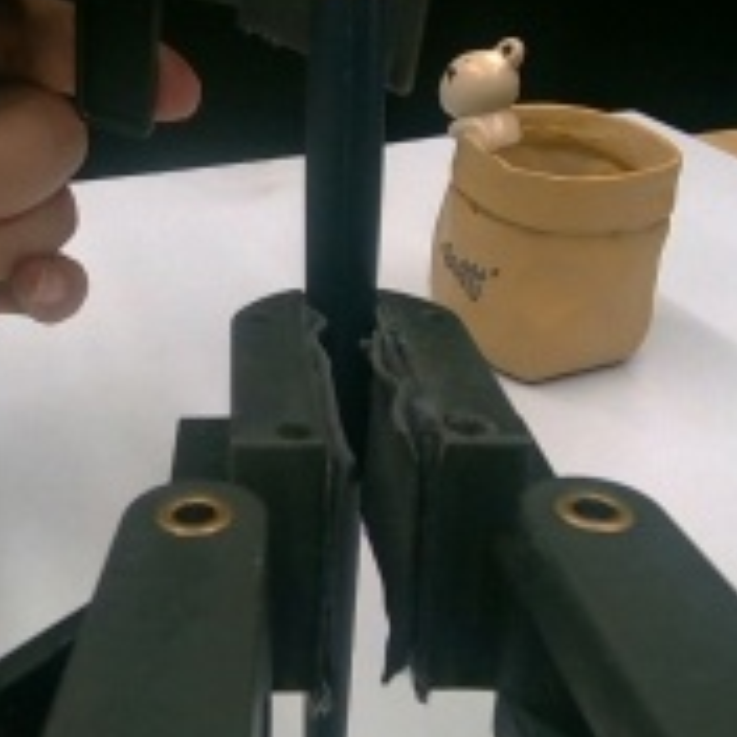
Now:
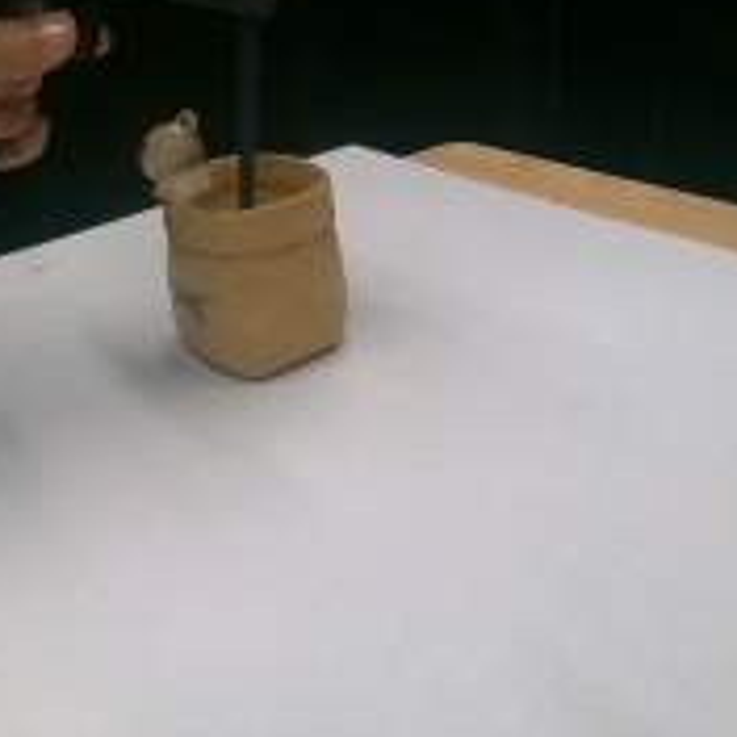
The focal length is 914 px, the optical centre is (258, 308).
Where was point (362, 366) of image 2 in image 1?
[659, 392]
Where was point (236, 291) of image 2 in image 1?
[531, 272]
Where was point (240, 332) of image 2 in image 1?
[523, 322]
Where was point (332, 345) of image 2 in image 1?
[624, 358]
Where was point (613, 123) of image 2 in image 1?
out of view
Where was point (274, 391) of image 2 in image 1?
[546, 401]
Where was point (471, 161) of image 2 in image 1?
out of view
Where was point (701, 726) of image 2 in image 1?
out of view
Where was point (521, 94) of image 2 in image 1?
out of view
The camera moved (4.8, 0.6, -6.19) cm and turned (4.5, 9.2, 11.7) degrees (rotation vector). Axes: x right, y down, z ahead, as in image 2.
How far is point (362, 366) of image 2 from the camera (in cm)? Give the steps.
Same point in image 1: (659, 392)
Lens distortion: small
Without the rotation = (659, 392) rotated by (-4.5, -9.2, -11.7) degrees = (512, 393)
Shift in x = 512 - 362 = 150 px
Pixels from centre = 512 - 258 = 254 px
Depth = (focal length * move right - pixels from centre * move ahead) / shift = (914 * 4.8 - 254 * (-6.19)) / 150 = (4387.2 - (-1572.26)) / 150 = 5959.46 / 150 = 39.7 cm
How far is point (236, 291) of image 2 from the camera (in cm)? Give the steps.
Same point in image 1: (531, 272)
Lens distortion: small
Without the rotation = (531, 272) rotated by (-4.5, -9.2, -11.7) degrees = (373, 305)
Shift in x = 373 - 236 = 137 px
Pixels from centre = 373 - 258 = 115 px
Depth = (focal length * move right - pixels from centre * move ahead) / shift = (914 * 4.8 - 115 * (-6.19)) / 137 = (4387.2 - (-711.85)) / 137 = 5099.05 / 137 = 37.2 cm
